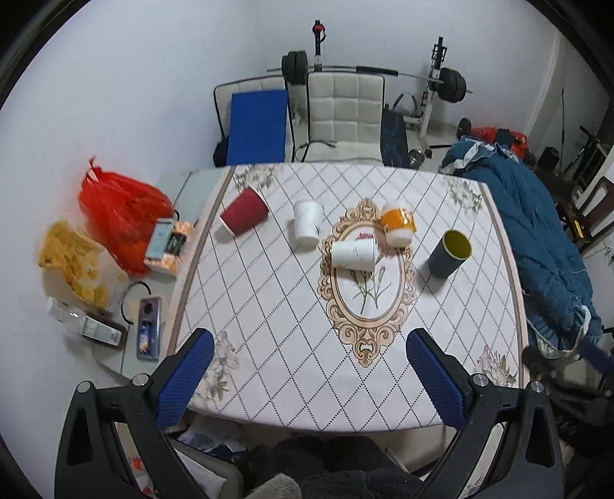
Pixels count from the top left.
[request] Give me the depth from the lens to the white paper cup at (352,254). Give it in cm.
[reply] 46.8 centimeters
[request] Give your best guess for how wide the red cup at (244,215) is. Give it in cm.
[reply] 10.5 centimeters
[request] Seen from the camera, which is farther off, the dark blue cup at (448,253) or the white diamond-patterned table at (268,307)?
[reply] The white diamond-patterned table
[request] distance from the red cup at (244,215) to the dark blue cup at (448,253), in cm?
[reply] 45.9 centimeters
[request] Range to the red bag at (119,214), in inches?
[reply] 17.9 inches
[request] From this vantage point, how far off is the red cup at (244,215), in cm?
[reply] 54.3 centimeters
